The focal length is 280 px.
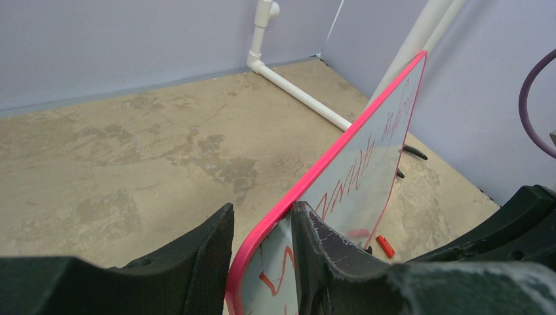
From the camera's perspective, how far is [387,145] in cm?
33.2

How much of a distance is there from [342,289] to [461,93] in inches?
33.35

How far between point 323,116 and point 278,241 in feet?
1.972

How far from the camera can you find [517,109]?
0.657m

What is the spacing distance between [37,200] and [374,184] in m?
0.457

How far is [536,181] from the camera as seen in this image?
0.676 meters

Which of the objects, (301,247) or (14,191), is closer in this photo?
(301,247)

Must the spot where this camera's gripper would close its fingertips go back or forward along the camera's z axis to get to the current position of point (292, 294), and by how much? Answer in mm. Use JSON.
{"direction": "forward", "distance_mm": 50}

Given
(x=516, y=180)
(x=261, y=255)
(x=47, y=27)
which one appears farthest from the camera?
(x=516, y=180)

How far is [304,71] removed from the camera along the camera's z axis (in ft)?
2.831

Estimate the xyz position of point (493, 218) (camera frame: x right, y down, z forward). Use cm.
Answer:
(17.4, 4.9, 23.0)

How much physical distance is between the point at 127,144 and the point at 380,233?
1.609ft

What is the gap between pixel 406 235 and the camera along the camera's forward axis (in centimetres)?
54.8

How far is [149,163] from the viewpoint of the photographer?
48.3cm

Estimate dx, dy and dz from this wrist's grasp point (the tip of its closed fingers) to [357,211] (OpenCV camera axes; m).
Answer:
(0.090, 0.032, 0.158)

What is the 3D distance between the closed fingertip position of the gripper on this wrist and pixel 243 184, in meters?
0.369

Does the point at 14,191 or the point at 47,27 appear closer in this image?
the point at 14,191

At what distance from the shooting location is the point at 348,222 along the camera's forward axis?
0.931 ft

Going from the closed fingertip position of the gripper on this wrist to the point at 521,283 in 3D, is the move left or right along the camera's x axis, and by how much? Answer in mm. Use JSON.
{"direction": "right", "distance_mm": 37}

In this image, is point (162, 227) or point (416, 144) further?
point (416, 144)

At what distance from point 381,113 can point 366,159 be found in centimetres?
4.4

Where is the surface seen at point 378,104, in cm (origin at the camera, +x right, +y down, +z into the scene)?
(8.2, -4.8, 24.0)

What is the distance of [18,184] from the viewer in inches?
15.62

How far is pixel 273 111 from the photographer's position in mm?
684

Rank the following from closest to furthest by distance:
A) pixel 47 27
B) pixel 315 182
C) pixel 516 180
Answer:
1. pixel 315 182
2. pixel 47 27
3. pixel 516 180

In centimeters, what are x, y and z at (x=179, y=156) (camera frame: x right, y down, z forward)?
(-18.7, -0.6, 51.2)

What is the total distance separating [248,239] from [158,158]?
1.379ft
